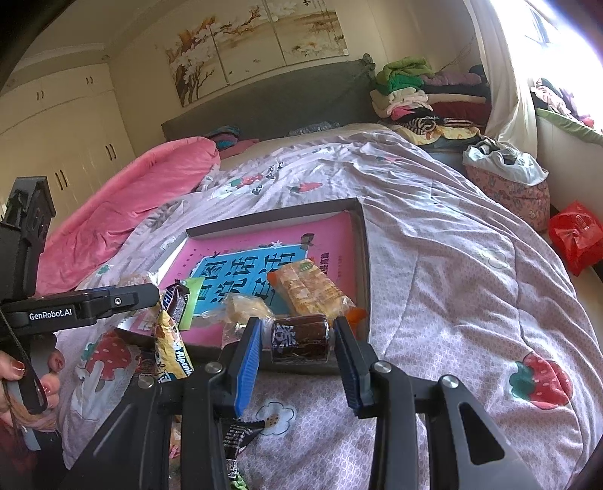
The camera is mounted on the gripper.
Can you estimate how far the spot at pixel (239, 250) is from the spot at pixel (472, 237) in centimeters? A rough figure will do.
30 centimetres

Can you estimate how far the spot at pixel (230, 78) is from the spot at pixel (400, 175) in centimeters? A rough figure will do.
226 centimetres

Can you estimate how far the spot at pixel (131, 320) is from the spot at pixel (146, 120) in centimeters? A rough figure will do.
296 centimetres

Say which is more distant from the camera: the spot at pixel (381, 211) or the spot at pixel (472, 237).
the spot at pixel (381, 211)

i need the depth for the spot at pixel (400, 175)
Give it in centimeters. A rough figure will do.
42 centimetres

